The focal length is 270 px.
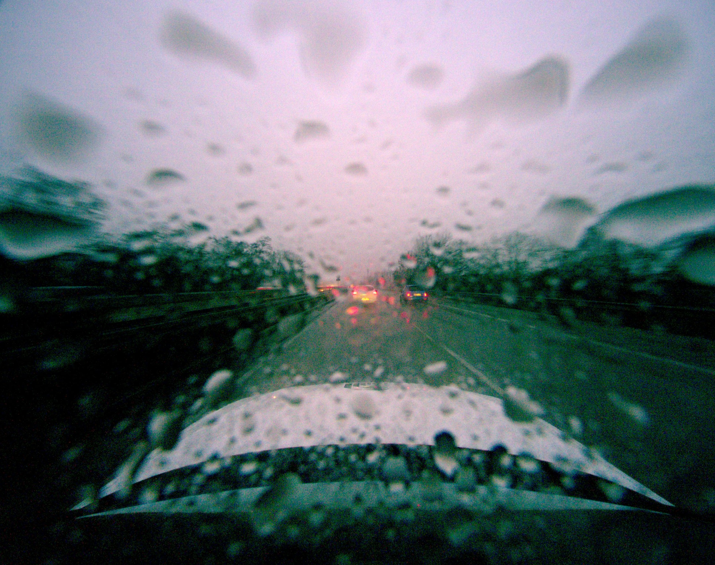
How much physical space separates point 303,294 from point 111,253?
16770 millimetres

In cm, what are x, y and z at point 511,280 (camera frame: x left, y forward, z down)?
(-1580, 2839, 0)

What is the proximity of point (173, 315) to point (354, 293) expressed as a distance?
38.0ft

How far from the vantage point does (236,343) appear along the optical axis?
21.9 feet

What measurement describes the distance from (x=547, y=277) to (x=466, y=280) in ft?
62.1

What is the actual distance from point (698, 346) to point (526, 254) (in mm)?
25002

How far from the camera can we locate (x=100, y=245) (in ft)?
68.2

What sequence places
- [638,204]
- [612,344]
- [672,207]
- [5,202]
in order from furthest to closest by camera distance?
[638,204]
[672,207]
[5,202]
[612,344]

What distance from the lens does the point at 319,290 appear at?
26722 mm

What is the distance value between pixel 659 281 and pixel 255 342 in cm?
2323

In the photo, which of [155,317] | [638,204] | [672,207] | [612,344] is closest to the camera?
[155,317]

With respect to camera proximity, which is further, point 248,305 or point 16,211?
point 16,211

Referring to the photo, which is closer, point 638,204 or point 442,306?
point 442,306

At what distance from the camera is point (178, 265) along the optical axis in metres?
31.4

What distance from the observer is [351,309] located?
17.0 metres

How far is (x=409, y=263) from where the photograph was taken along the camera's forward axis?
710 inches

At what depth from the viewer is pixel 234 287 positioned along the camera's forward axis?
4385cm

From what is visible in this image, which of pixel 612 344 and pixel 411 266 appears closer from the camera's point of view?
pixel 612 344

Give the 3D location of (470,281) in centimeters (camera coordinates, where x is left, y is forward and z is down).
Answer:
(-1640, 4053, 4)

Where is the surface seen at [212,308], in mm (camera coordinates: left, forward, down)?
(4507, 8062, 824)

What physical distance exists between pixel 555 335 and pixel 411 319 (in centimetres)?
1063

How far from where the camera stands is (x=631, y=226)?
21.2 meters

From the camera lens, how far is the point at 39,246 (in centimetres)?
1797
